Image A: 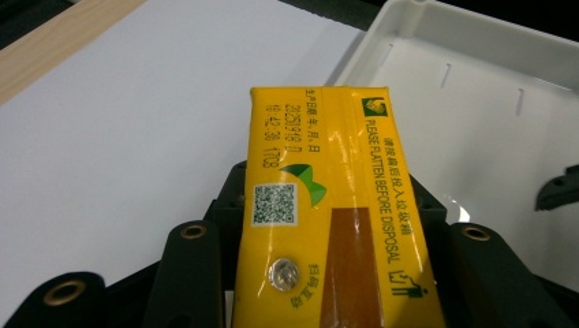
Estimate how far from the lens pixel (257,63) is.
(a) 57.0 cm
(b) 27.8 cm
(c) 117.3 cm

(b)

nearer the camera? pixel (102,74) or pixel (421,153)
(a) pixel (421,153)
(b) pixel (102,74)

(a)

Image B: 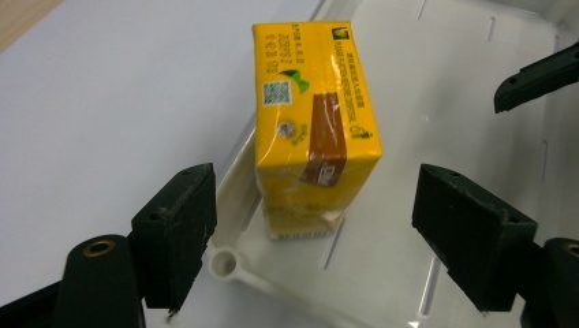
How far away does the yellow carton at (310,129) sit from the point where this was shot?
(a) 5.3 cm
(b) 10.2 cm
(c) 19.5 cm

(b)

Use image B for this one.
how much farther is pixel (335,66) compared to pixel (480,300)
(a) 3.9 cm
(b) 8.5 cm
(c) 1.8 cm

(a)

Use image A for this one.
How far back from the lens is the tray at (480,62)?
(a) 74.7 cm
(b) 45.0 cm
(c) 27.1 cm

(c)

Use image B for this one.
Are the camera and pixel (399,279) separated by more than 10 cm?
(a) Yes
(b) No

(a)

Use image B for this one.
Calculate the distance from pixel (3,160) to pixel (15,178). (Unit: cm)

1.9 cm

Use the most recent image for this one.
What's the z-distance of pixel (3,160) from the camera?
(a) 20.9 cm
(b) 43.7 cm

(a)

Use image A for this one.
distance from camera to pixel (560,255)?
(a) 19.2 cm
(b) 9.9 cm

(a)

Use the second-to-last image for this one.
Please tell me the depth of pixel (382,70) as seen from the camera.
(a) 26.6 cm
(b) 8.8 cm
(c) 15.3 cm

(a)

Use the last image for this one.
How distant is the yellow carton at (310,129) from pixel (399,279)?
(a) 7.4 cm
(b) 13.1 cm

(b)

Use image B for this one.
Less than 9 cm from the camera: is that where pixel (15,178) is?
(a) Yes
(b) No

(b)

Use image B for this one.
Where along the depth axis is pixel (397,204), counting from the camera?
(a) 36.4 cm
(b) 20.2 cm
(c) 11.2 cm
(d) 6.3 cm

(b)

